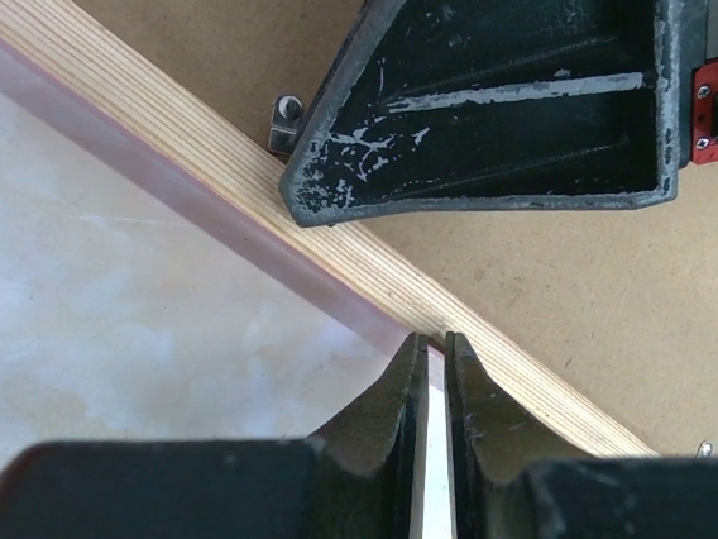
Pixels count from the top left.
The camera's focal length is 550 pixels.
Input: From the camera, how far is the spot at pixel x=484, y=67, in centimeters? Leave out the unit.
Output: 9.5
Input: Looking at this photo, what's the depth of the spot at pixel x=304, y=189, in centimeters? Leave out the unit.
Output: 11.7
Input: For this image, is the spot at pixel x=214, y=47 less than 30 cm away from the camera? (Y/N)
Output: Y.
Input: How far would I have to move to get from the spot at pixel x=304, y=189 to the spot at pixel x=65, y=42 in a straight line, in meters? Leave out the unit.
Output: 0.060
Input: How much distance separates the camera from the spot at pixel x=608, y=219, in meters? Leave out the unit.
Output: 0.184
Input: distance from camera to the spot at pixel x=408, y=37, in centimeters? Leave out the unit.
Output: 9.3
